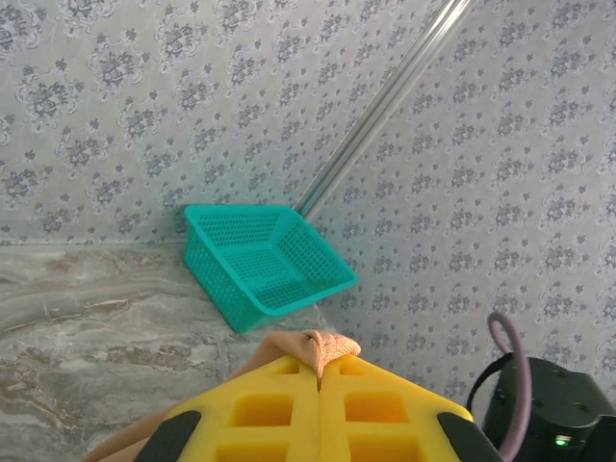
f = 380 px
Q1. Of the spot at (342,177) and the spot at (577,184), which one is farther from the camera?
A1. the spot at (342,177)

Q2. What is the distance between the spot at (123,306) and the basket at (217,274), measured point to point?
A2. approximately 15.1cm

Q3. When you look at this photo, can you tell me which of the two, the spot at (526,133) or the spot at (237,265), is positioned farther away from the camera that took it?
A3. the spot at (237,265)

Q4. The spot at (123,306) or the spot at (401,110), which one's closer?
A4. the spot at (123,306)

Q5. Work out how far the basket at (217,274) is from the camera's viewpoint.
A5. approximately 64.8cm

